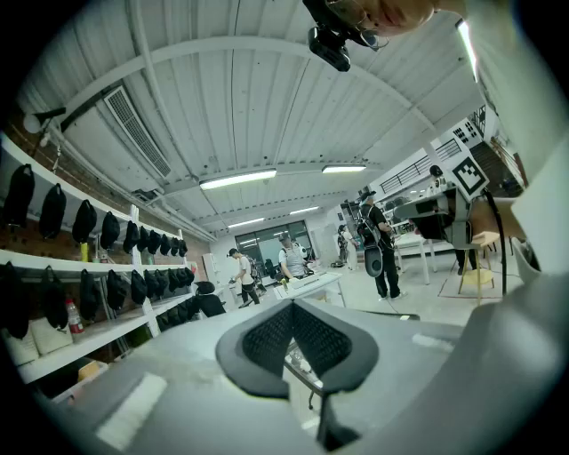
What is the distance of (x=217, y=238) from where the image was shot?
15.259 ft

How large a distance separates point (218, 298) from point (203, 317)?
0.806 meters

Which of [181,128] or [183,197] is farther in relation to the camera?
[183,197]

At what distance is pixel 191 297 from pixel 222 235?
11.583ft

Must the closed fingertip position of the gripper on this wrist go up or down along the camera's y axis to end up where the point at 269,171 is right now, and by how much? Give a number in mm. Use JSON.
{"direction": "up", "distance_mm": 1024}

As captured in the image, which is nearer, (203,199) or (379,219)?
(379,219)

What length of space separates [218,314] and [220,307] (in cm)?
11.7

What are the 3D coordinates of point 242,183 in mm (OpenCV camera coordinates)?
(-993, -1075, 2678)

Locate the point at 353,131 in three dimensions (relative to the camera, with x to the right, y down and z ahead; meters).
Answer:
(1.133, -1.801, 1.905)

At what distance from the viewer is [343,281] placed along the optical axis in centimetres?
338.4

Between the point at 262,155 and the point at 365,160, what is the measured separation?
2.109 meters

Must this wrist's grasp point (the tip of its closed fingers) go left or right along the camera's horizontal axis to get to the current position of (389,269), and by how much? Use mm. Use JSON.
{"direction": "right", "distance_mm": 1427}

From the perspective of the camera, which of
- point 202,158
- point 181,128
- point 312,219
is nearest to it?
point 181,128

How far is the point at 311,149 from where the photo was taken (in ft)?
7.304

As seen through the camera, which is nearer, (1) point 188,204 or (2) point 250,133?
(2) point 250,133

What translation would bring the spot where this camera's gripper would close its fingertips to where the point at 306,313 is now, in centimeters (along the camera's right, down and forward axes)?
(0.4, 0.3, -2.3)

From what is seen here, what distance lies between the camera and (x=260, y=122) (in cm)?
142.6

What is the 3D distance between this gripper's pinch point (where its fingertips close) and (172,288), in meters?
1.784

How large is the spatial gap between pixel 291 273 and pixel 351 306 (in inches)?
47.20

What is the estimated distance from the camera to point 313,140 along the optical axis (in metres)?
2.004

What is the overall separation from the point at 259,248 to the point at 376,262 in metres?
3.914

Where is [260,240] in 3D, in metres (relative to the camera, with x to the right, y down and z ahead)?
(-1.063, 0.240, 4.880)

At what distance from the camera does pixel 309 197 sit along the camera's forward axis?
459.1 cm

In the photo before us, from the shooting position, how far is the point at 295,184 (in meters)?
3.434

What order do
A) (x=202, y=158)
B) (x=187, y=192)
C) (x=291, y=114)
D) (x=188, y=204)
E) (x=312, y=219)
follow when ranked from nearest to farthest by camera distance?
(x=291, y=114)
(x=202, y=158)
(x=187, y=192)
(x=188, y=204)
(x=312, y=219)

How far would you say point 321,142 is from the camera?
2092 mm

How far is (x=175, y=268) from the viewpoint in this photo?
1378mm
